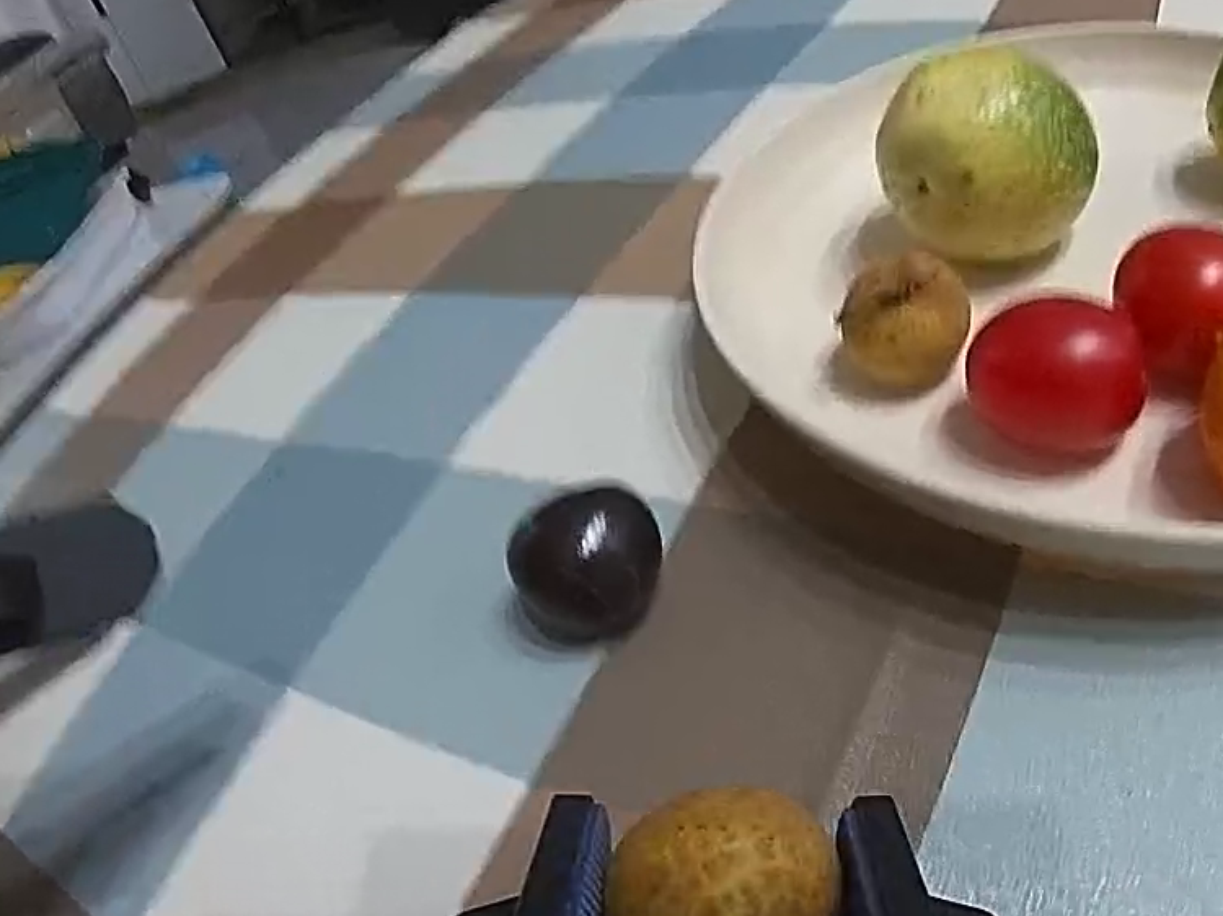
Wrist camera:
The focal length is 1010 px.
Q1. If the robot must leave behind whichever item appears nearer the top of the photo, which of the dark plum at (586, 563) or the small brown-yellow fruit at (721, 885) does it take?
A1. the small brown-yellow fruit

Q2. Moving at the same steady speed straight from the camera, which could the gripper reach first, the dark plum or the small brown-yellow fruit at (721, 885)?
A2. the small brown-yellow fruit

